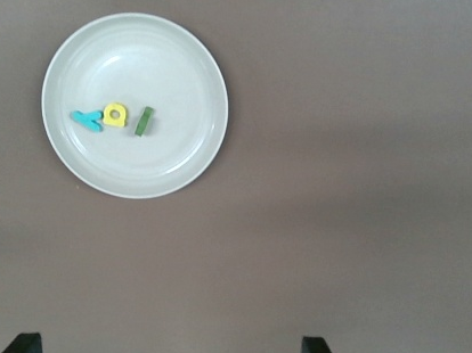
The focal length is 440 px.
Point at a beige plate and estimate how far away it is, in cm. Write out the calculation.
Pixel: (179, 59)
Endpoints: (41, 105), (228, 105)
Apparent size = 228 - 41 = 187 px
Actual size ≈ 19.9 cm
Depth = focal length · actual size / apparent size = 440 · 19.9 / 187 = 46.8 cm
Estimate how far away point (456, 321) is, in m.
0.61
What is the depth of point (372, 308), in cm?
59.5
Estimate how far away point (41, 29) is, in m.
0.47
